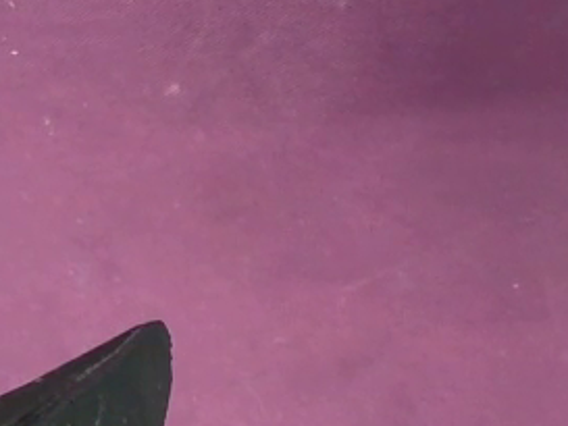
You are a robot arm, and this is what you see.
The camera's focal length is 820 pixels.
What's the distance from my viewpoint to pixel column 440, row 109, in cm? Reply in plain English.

From the lens, pixel column 440, row 109 is about 18.0cm away.

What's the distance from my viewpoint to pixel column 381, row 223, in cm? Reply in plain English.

From the lens, pixel column 381, row 223 is about 20.4cm away.

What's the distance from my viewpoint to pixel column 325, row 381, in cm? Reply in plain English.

From the lens, pixel column 325, row 381 is about 24.6cm away.

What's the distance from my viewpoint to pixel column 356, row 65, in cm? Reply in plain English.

From the lens, pixel column 356, row 65 is about 18.0cm away.

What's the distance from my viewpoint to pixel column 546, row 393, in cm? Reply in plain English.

From the lens, pixel column 546, row 393 is about 22.3cm away.

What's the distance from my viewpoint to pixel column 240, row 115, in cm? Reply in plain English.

From the lens, pixel column 240, row 115 is about 19.7cm away.

